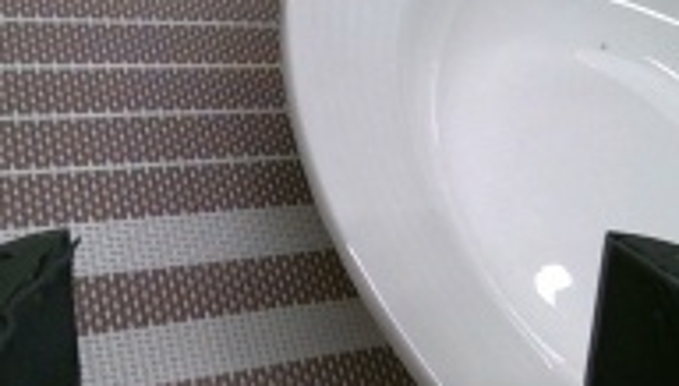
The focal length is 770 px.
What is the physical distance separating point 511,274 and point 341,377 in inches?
2.09

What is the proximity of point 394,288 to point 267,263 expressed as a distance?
0.042 metres

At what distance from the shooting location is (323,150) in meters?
0.129

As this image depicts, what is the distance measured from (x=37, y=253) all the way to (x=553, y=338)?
12.6 centimetres

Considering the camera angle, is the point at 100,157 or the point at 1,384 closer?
the point at 1,384

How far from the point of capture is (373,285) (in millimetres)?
119

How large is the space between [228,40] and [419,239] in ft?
0.255

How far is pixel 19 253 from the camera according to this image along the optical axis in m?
0.087

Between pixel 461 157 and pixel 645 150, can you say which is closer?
pixel 461 157

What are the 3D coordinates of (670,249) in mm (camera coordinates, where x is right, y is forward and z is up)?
(39, 94, -7)

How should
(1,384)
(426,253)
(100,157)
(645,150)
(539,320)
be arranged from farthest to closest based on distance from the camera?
(645,150)
(539,320)
(100,157)
(426,253)
(1,384)

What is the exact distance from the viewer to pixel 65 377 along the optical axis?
9.2cm

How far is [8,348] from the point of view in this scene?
2.84 inches

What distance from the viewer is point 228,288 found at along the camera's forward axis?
15.0 cm

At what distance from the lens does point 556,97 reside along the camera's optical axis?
0.693ft

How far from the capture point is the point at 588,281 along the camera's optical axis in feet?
0.623

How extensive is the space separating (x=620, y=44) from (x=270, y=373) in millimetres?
147

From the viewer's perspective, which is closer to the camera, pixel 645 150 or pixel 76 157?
pixel 76 157

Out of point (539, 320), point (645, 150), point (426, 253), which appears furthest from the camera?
point (645, 150)

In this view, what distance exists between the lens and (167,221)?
15.2 cm

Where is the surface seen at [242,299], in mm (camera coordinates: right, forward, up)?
(-19, 150, -21)

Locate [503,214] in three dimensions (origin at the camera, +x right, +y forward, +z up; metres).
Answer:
(0.039, 0.187, -0.005)
